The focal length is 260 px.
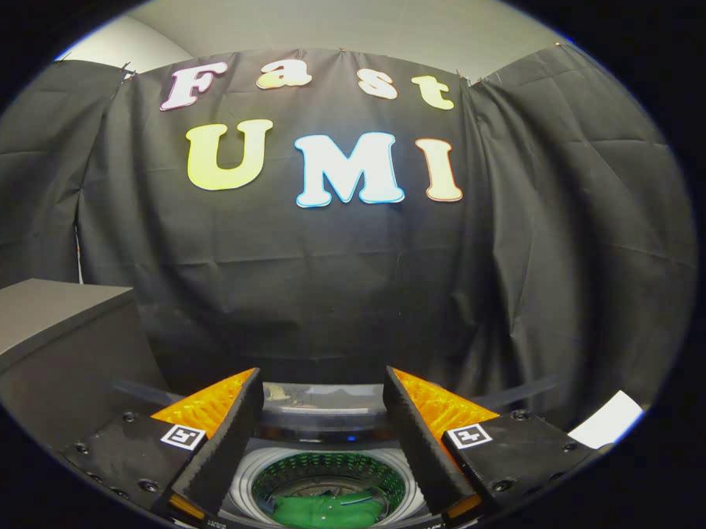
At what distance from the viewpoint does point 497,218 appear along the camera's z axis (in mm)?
836

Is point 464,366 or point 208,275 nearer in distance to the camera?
point 208,275

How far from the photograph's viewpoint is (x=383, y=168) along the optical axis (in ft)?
2.73

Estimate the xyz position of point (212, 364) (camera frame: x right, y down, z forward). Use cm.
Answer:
(-51.5, 42.8, 77.5)

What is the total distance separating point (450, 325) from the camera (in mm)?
968

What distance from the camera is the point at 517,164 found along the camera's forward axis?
2.645ft

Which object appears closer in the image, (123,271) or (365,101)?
(123,271)

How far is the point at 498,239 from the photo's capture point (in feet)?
2.69

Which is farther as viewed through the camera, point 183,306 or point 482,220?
point 482,220

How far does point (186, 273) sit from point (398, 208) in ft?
2.51

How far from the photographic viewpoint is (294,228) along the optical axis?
79.3 centimetres

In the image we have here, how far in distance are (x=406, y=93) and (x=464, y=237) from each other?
769 mm

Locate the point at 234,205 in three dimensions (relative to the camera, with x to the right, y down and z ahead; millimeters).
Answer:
(-383, -227, 756)

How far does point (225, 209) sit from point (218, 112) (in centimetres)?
48.7

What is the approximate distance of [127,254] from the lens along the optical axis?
0.65 metres

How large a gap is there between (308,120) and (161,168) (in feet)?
1.90

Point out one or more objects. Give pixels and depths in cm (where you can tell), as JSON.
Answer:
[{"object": "dark grey box-shaped cabinet", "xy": [48, 332]}, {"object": "square marker tag", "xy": [183, 436], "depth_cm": 5.4}]

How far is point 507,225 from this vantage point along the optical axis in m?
0.82
